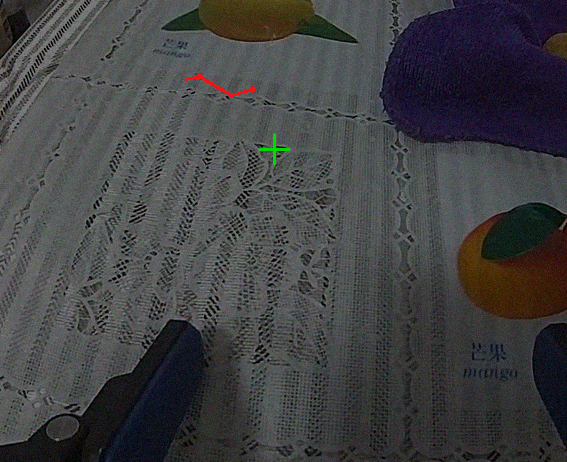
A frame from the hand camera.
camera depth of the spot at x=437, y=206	15.6 cm
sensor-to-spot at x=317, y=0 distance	22.6 cm
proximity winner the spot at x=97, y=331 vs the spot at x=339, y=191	the spot at x=97, y=331
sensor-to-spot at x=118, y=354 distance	12.1 cm
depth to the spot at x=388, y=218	15.2 cm
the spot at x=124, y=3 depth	21.7 cm
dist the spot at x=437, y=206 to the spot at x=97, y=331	11.3 cm
